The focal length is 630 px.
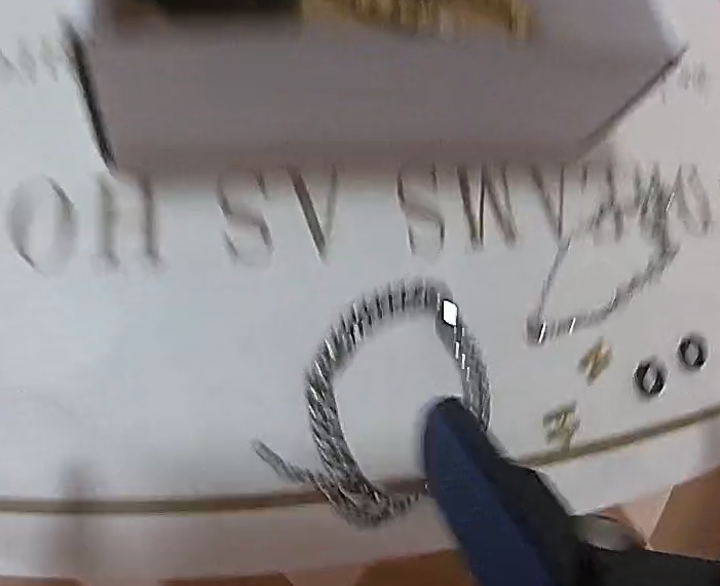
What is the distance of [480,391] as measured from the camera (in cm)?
20.0

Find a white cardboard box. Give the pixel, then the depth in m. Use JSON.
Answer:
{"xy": [355, 86], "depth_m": 0.164}

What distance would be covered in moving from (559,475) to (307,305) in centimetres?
10.3

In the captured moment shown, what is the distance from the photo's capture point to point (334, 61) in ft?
0.492

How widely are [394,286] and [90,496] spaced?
0.366 feet

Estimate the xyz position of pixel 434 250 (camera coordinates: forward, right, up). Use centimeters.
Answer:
(20.7, 2.5, 1.4)

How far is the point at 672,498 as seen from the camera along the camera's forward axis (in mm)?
212

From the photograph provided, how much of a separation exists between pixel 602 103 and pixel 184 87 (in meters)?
0.134

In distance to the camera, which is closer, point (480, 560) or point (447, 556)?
point (480, 560)

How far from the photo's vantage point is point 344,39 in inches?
5.57

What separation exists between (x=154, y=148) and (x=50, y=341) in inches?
2.63

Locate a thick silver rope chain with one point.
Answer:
[386, 405]

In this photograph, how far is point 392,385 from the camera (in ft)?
0.633

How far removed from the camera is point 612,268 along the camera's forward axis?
225mm

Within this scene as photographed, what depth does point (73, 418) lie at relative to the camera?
0.542 feet

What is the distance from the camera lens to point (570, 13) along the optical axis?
0.717 ft

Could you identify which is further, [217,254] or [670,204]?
[670,204]

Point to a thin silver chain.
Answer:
(637, 281)

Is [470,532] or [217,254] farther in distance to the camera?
[217,254]

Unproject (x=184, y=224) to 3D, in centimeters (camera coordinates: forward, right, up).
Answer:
(18.7, -5.4, 2.1)
